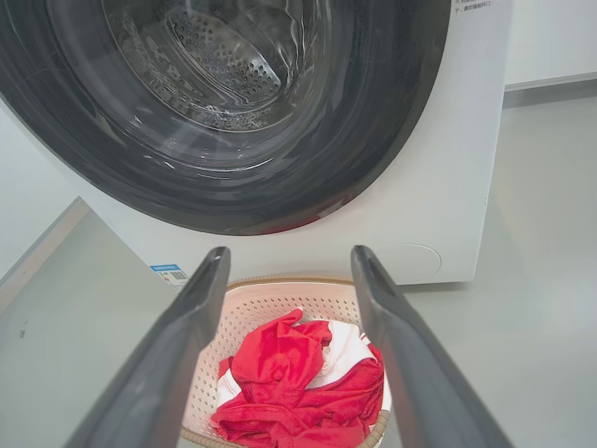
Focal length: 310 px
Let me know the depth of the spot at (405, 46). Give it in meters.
Maybe 0.301 m.
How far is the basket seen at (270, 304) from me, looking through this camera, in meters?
The camera is 0.524 m from the basket seen at (270, 304).
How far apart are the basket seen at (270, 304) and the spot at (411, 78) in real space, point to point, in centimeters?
They're about 38.9 cm apart.
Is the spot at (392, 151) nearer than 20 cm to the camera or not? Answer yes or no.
no
